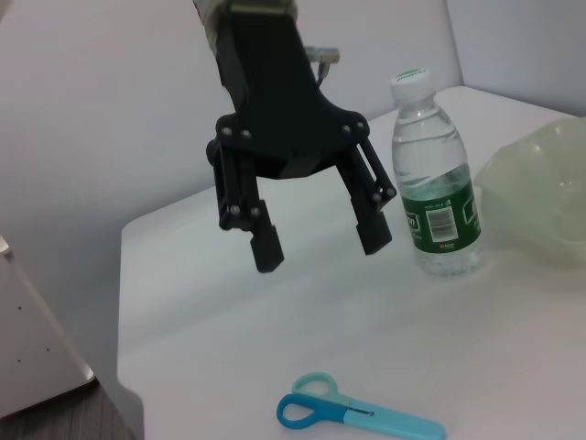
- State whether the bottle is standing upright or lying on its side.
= Standing upright
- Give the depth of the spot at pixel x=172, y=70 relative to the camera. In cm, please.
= 83.3
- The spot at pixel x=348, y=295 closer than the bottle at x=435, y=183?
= No
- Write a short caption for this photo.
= Robot gripper above a white table
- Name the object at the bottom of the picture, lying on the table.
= A pair of blue scissors
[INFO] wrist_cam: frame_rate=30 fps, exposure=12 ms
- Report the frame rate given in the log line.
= 30 fps
